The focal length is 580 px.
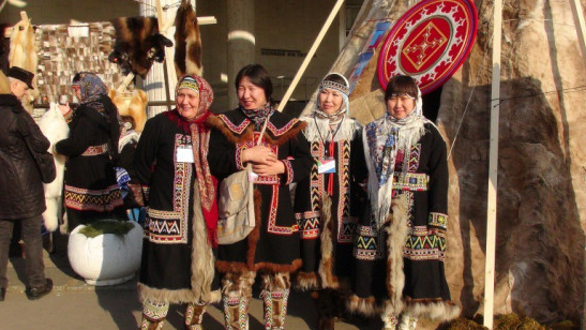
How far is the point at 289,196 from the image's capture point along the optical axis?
12.3 feet

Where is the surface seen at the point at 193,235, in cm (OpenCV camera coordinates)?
(-61, 43, 356)

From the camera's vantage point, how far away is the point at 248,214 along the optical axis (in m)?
3.40

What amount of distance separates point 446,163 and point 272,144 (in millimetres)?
1114

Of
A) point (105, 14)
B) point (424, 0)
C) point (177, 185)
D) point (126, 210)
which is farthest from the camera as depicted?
point (105, 14)

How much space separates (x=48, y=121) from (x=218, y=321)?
9.19ft

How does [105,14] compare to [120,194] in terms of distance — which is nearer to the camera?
[120,194]

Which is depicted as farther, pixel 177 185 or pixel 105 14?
pixel 105 14

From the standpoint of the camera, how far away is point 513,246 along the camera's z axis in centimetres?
399

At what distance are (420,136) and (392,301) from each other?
108cm

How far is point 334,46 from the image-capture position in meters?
14.3

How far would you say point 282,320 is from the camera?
12.6 feet

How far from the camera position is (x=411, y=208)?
12.0 ft

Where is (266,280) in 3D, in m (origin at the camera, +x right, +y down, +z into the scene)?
(-0.17, 0.75, 3.73)

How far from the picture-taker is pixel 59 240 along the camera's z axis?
665cm

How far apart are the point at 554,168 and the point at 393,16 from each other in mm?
2041

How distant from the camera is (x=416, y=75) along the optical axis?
4668mm

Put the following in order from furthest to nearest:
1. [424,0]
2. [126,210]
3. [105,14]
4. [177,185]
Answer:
1. [105,14]
2. [126,210]
3. [424,0]
4. [177,185]

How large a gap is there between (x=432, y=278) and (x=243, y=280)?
1.20 meters

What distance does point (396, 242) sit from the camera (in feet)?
11.9

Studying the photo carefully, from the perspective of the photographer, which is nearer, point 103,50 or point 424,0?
point 424,0

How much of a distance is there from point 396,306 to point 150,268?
1.58 m

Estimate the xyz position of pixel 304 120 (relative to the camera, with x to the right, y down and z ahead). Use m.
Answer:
(0.08, -0.30, 3.91)
